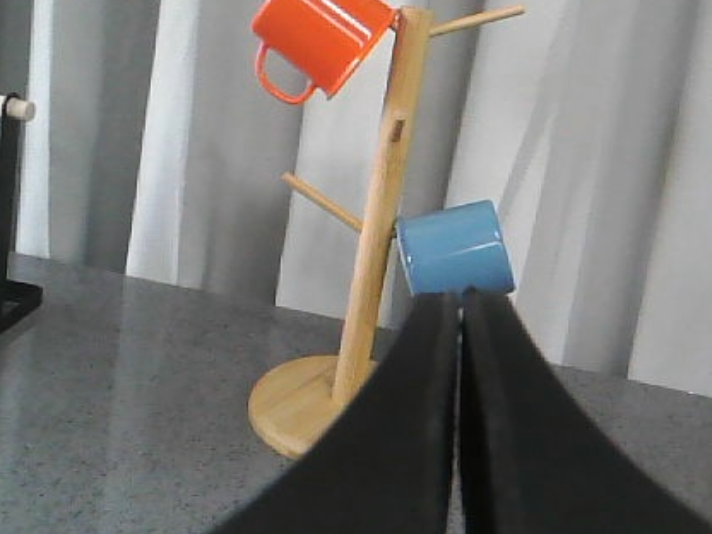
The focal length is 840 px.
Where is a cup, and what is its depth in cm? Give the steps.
Position in the image: (319, 19)
Edges: (266, 0), (352, 67)
Size in the image = √((352 - 266)² + (67 - 0)²) = 109 px
Actual size ≈ 6.6 cm
Depth = focal length × actual size / size in the image = 840 × 6.6 / 109 = 50.9 cm
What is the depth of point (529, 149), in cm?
69.1
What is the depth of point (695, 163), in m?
0.683
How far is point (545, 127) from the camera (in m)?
0.682
